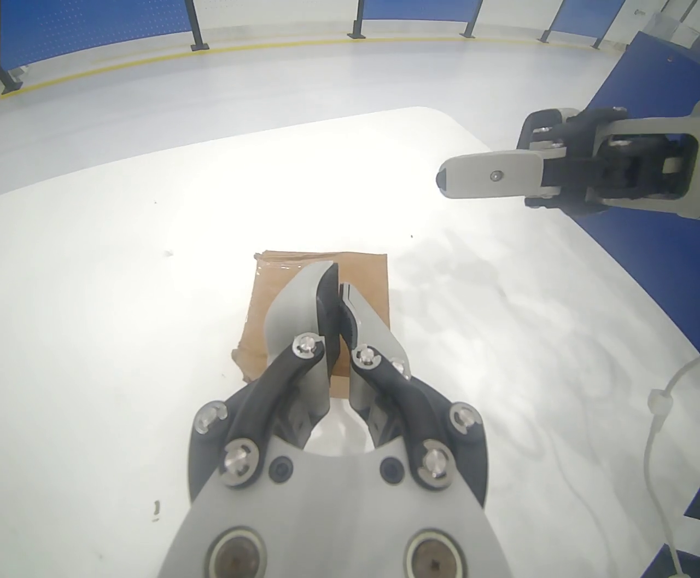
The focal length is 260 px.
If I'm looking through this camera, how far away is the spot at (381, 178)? 13.7 inches.
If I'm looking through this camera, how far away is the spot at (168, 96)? 66.6 inches.
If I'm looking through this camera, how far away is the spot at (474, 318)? 9.8 inches.
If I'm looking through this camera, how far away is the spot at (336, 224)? 11.7 inches.
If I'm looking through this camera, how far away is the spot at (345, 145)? 14.9 inches.
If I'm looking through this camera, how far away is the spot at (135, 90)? 67.7 inches.
